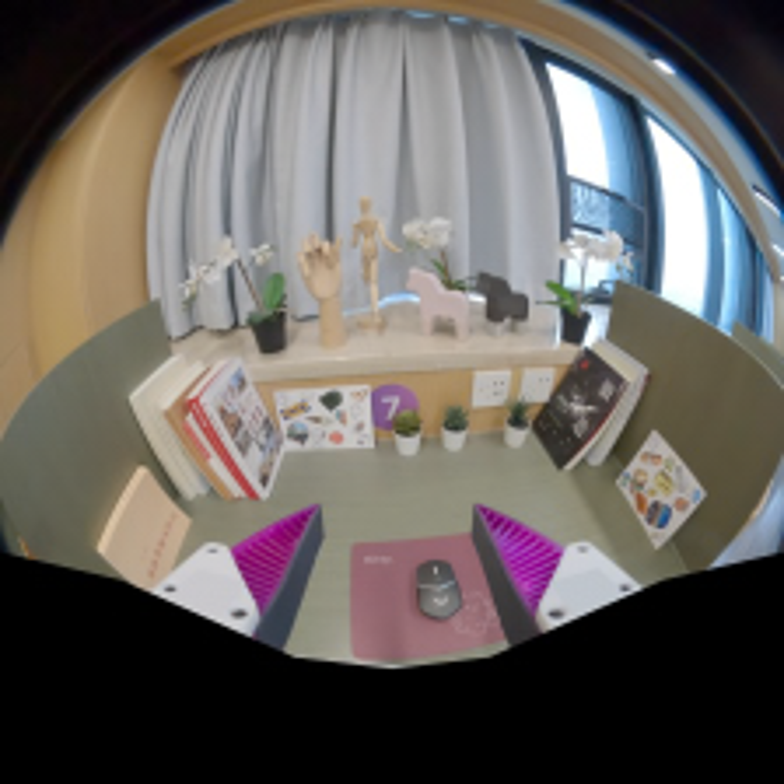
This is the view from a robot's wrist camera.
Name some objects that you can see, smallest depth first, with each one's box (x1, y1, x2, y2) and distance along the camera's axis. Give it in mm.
maroon mouse pad: [350, 536, 504, 662]; 343 mm
black computer mouse: [416, 560, 462, 620]; 348 mm
white orchid plant: [539, 231, 634, 318]; 477 mm
book: [584, 340, 651, 466]; 505 mm
wooden hand model: [298, 234, 346, 346]; 581 mm
book: [532, 346, 626, 469]; 592 mm
white orchid plant: [178, 238, 287, 322]; 623 mm
wooden mannequin figure: [354, 196, 402, 332]; 649 mm
small potted plant: [441, 406, 469, 452]; 651 mm
small potted plant: [392, 410, 420, 455]; 651 mm
white orchid plant: [402, 217, 472, 290]; 652 mm
black animal figurine: [476, 273, 528, 326]; 656 mm
pink animal figurine: [406, 266, 469, 340]; 658 mm
purple round sign: [371, 385, 420, 430]; 666 mm
sticker sheet: [273, 385, 374, 452]; 667 mm
white power outlet: [472, 371, 511, 410]; 668 mm
white power outlet: [522, 368, 553, 402]; 673 mm
small potted plant: [504, 399, 528, 448]; 674 mm

